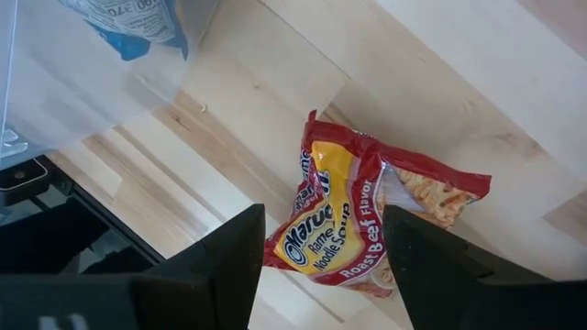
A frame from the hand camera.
In the direction the gripper is pointing, how far off is the beef packet near (365,174)?
A: 5 cm
B: 2 cm
C: 1 cm
D: 11 cm
Answer:
A: 5 cm
Is the arm lined up on the beef packet near (365,174), give or take 1 cm?
A: No
B: Yes
Answer:
A: No
